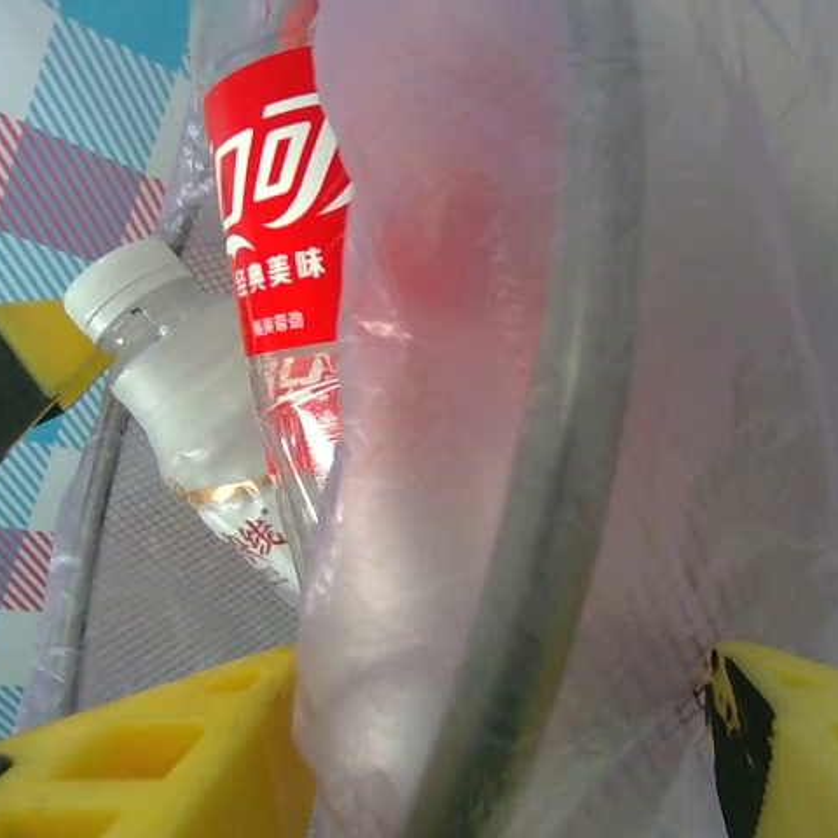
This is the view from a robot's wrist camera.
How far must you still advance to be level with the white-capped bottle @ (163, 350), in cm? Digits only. 14
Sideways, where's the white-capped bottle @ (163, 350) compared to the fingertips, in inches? left: 4
